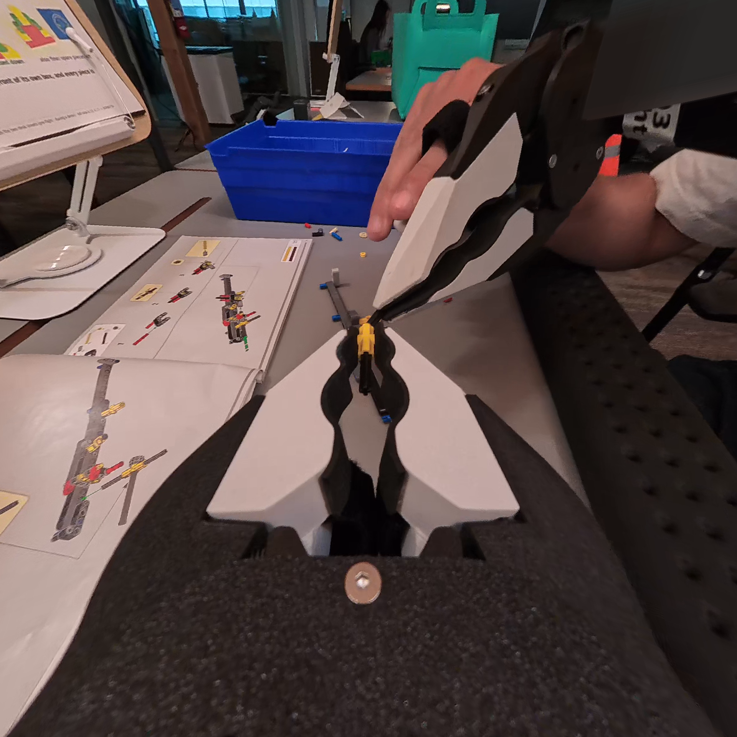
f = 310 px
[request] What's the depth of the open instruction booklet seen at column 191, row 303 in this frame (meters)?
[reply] In camera coordinates, the open instruction booklet seen at column 191, row 303 has a depth of 0.34 meters.
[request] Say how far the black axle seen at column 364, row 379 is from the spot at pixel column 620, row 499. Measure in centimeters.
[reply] The segment joining the black axle seen at column 364, row 379 and the spot at pixel column 620, row 499 has a length of 18 centimeters.
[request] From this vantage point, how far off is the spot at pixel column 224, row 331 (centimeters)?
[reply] Relative to the camera, the spot at pixel column 224, row 331 sits at a depth of 31 centimeters.
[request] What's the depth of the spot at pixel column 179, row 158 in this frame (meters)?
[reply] The camera is separated from the spot at pixel column 179, row 158 by 3.17 meters.
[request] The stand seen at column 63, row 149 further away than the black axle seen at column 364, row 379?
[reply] Yes
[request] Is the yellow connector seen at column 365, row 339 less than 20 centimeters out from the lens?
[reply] Yes
